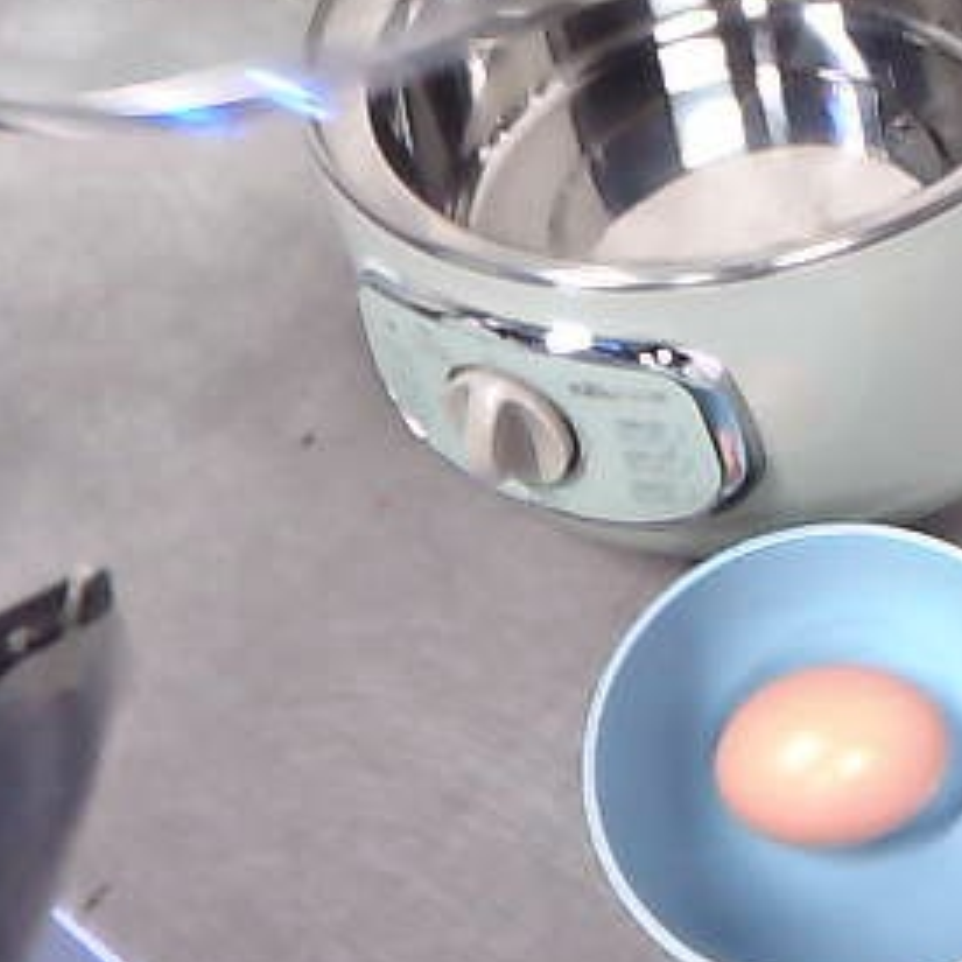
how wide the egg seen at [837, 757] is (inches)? 2.3 in
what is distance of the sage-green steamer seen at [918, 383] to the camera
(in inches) 15.7 in
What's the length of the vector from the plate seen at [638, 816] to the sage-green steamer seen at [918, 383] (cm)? 12.8 cm
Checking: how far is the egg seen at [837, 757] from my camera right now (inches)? 15.1 in
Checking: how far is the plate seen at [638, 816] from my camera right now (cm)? 38.7 cm
